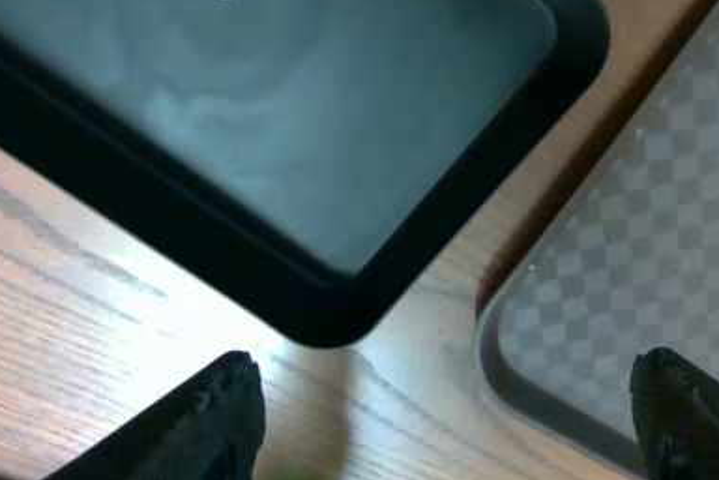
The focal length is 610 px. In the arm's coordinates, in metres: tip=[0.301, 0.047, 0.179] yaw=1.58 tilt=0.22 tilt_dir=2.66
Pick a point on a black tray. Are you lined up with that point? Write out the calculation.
Black tray: at (319, 295)
Spot straight below the gripper: (397, 135)
Error right in the picture ~ -0.039 m
Error up in the picture ~ -0.076 m
Picture right, in the arm's axes = (cos(yaw), sin(yaw)) = (cos(1.58), sin(1.58)) = (-0.009, 1.000)
Picture up, in the arm's axes = (-sin(yaw), cos(yaw)) = (-1.000, -0.009)
Move = error right * picture right + error up * picture up = -0.039 * (-0.009, 1.000) + (-0.076) * (-1.000, -0.009) = (0.076, -0.038) m
Goal = tip + move = (0.301, 0.047) + (0.076, -0.038) = (0.377, 0.009) m
Distance to move = sqrt(0.076**2 + (-0.038)**2) = 0.085 m
Lined up (within 0.02 m)? 0.085 >= 0.02, so no
